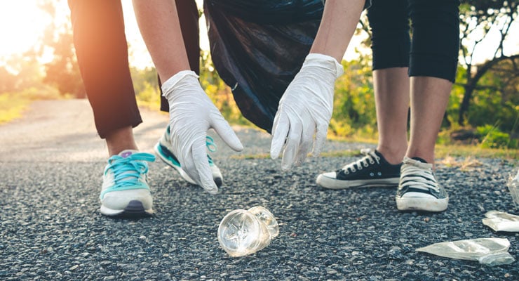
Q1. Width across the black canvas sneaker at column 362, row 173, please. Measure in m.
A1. 0.082 meters.

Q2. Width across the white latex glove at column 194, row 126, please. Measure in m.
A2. 0.098 meters.

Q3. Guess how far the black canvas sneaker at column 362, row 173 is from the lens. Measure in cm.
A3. 136.1 centimeters.

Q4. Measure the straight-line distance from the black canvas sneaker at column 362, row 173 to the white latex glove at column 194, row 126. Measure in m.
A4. 0.464 meters.

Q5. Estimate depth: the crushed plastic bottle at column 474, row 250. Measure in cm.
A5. 96.5 centimeters.

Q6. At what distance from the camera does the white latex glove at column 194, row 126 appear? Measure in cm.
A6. 107.1 centimeters.

